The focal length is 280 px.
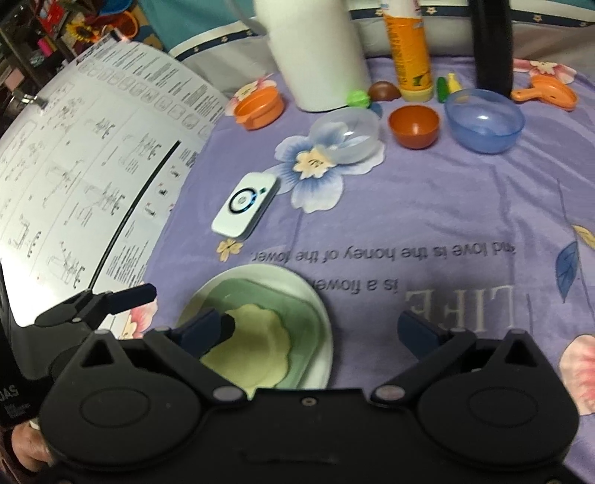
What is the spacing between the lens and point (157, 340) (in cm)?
7.5

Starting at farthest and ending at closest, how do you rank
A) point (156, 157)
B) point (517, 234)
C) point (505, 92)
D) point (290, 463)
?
point (156, 157) > point (505, 92) > point (517, 234) > point (290, 463)

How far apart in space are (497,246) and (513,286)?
0.04 m

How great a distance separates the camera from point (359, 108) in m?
0.33

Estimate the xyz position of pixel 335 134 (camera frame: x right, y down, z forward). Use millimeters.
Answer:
(39, -161, 379)

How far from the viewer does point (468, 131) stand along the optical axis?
0.25 m

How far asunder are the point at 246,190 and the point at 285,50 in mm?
226

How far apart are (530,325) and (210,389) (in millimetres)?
245

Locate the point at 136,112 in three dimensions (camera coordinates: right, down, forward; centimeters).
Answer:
(-37.5, -28.9, 46.6)

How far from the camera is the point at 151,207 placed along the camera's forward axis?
0.46m

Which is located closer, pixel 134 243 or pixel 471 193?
pixel 471 193

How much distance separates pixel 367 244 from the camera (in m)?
0.27

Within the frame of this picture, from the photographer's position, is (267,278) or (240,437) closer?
(240,437)

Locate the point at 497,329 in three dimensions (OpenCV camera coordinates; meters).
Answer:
(0.158, 0.071, 0.184)

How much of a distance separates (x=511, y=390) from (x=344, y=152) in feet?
0.98

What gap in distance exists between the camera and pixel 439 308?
0.21 metres

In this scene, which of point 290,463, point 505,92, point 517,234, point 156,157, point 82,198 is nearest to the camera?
point 290,463

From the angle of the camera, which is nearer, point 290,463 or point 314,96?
point 290,463

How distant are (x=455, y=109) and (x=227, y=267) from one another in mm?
353

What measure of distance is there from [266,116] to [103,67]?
1.592 feet

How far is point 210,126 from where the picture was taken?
1.901 ft

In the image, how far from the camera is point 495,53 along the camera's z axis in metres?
0.25

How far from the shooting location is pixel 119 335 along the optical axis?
36.2 cm
